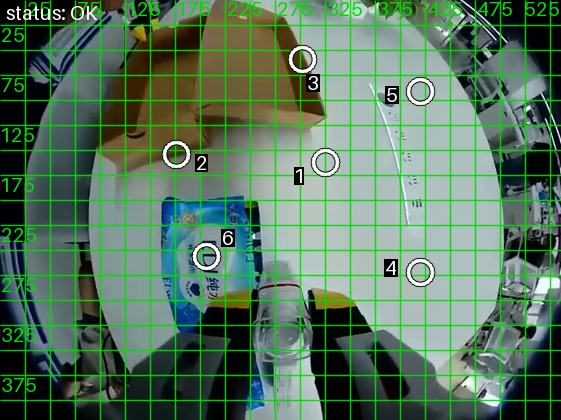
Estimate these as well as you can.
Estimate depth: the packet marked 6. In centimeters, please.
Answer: 18.9 cm
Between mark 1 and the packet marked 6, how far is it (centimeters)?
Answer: 19.8 cm
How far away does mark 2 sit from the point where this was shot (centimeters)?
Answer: 23.4 cm
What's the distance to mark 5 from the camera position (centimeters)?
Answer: 30.5 cm
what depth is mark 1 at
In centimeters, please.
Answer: 25.4 cm
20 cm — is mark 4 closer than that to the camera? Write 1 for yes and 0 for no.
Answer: 0
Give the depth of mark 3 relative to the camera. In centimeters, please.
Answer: 22.6 cm
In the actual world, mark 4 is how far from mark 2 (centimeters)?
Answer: 44.0 cm
